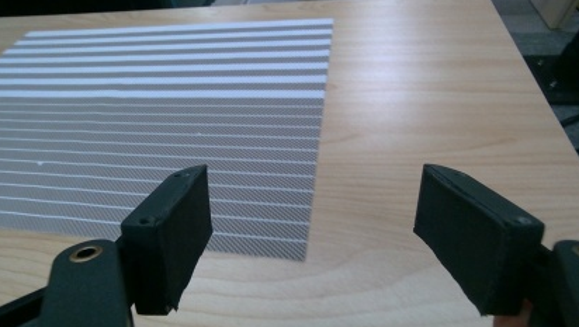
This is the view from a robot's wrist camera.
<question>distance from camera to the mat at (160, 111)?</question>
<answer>294 millimeters</answer>
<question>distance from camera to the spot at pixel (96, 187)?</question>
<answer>243 millimeters</answer>
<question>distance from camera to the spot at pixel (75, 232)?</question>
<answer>218 millimeters</answer>
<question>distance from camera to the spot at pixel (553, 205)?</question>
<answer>190 millimeters</answer>
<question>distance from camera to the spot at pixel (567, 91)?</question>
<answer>1140 millimeters</answer>
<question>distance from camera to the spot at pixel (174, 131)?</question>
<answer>273 millimeters</answer>
